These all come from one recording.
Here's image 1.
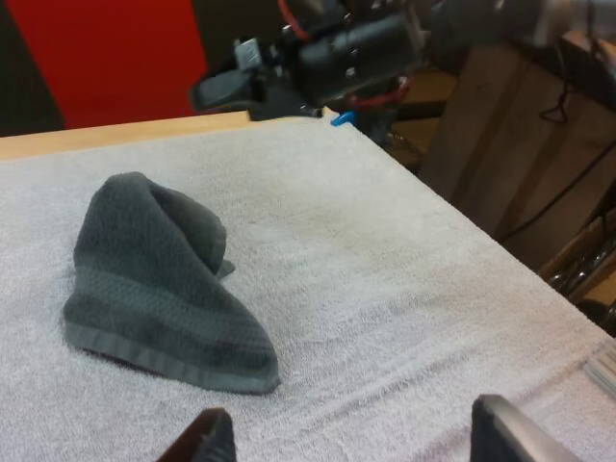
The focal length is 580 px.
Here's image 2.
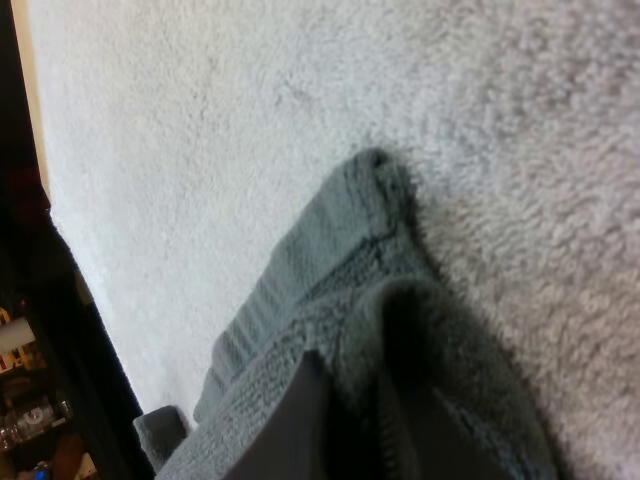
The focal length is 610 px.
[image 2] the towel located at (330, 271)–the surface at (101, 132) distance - 238 millimetres
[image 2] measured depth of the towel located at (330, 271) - 158 millimetres
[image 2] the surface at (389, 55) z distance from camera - 116 millimetres
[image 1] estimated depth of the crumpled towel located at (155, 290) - 492 millimetres
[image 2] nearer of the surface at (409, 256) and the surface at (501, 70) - The surface at (501, 70)
